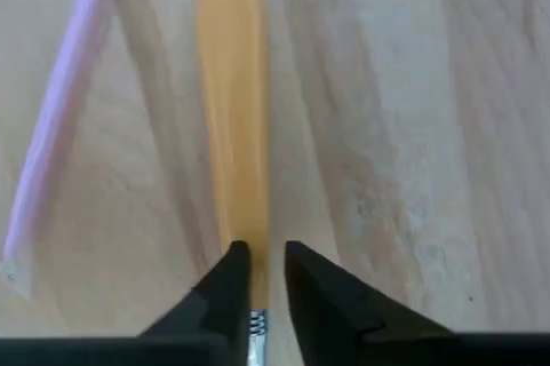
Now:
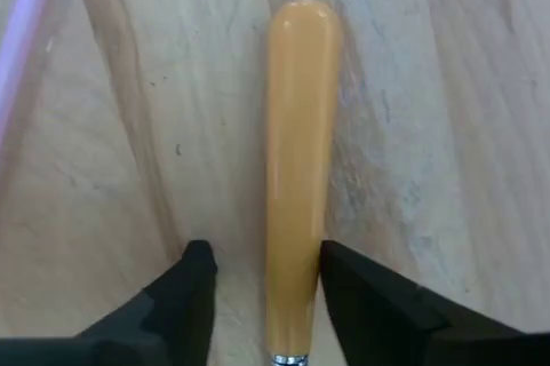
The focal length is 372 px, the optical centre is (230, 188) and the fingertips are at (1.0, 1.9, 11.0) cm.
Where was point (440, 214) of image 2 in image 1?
[446, 226]
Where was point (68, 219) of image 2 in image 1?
[106, 214]
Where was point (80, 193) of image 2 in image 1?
[116, 193]
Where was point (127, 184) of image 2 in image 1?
[155, 186]
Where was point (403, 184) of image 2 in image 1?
[411, 196]
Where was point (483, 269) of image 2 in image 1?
[489, 280]
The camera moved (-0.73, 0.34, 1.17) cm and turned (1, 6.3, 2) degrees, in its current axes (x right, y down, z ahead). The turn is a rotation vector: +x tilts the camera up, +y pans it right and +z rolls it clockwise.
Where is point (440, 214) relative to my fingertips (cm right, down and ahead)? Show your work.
Same point in image 1: (446, 226)
Lens distortion: small
Corrected for the turn = (446, 226) rotated by (-1, -6.3, -2) degrees = (396, 224)
Parallax in x = 396 - 440 = -44 px
Pixels from centre = 396 - 230 = 166 px
Depth = (focal length · move right - pixels from centre · move ahead) / parallax = (372 · (-0.73) - 166 · 1.17) / (-44) = (-271.56 - 194.22) / (-44) = -465.78 / (-44) = 10.6 cm
Right of the camera = (x - centre x) · depth / focal length = (440 - 230) · 10.6 / 372 = 6.0 cm
Down from the camera = (y - centre y) · depth / focal length = (214 - 188) · 10.6 / 372 = 0.7 cm
Offset = (right, down, depth) - fingertips = (6.0, 0.7, 10.6) - (1.0, 1.9, 11.0) = (5.0, -1.2, -0.4) cm
Would closing now pinch that exact spot? no
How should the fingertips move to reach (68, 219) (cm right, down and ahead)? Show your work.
Same point in image 1: (106, 214)
Lens distortion: small
Corrected for the turn = (106, 214) rotated by (-1, -6.3, -2) degrees = (60, 227)
Parallax in x = 60 - 68 = -8 px, too small to triangulate
Depth ≈ 9.0 cm
Right of the camera = (x - centre x) · depth / focal length = (68 - 230) · 9.0 / 372 = -3.9 cm
Down from the camera = (y - centre y) · depth / focal length = (219 - 188) · 9.0 / 372 = 0.8 cm
Offset = (right, down, depth) - fingertips = (-3.9, 0.8, 9.0) - (1.0, 1.9, 11.0) = (-4.9, -1.1, -2.0) cm
Would closing now pinch that exact spot? maybe
